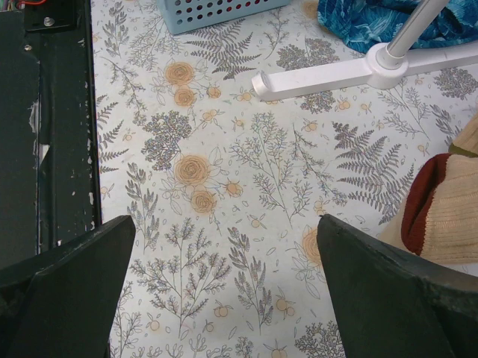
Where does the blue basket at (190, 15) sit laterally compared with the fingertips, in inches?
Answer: 1.9 inches left
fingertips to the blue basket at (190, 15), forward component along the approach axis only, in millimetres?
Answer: Roughly 378 millimetres
